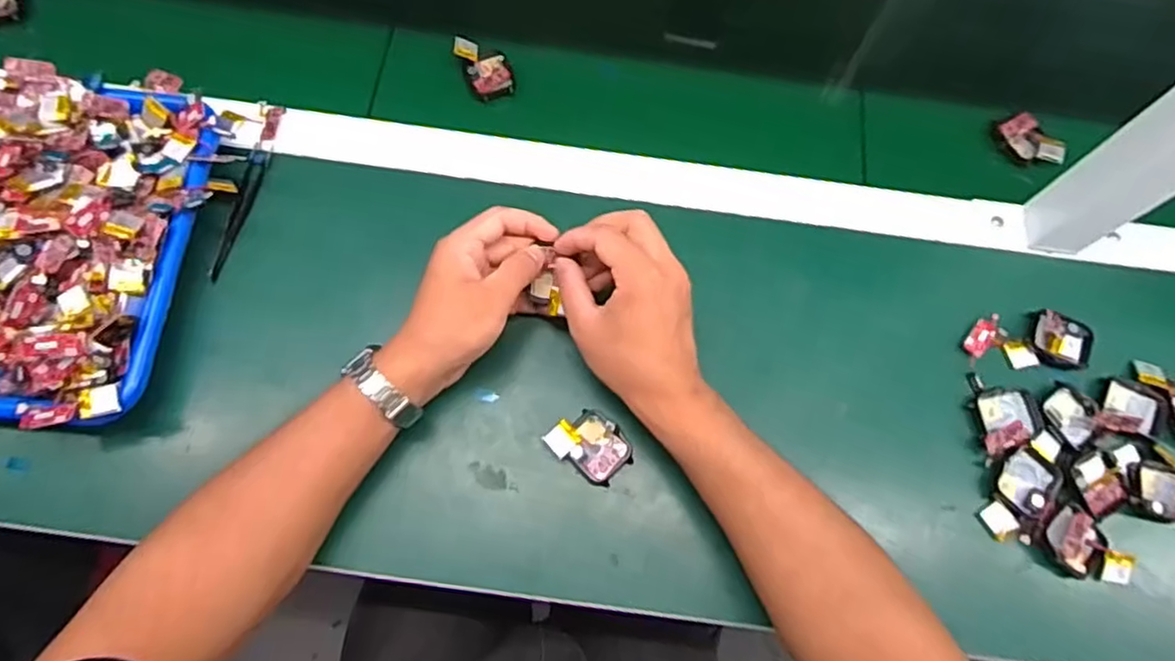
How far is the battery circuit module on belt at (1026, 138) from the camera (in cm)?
56.1
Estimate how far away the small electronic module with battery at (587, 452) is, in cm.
46.1
